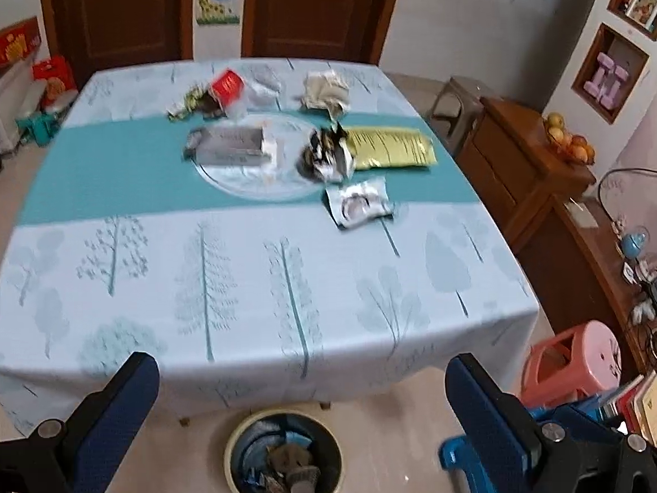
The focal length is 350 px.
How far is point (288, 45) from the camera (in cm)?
200.9
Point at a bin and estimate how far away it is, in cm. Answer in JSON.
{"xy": [282, 463], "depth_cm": 73.8}
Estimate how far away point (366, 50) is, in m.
2.04
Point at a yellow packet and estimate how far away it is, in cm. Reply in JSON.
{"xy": [392, 149], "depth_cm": 47.2}
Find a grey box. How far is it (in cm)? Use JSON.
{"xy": [232, 143], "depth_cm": 43.9}
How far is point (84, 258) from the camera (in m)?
0.33
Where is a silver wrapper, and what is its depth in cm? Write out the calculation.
Location: (358, 202)
Edge pixels: (352, 184), (364, 223)
Size in the image = sqrt((364 - 352)^2 + (223 - 184)^2) = 41 px
True size ≈ 5.0 cm
Depth = focal length * true size / size in the image = 350 * 5.0 / 41 = 42.7 cm
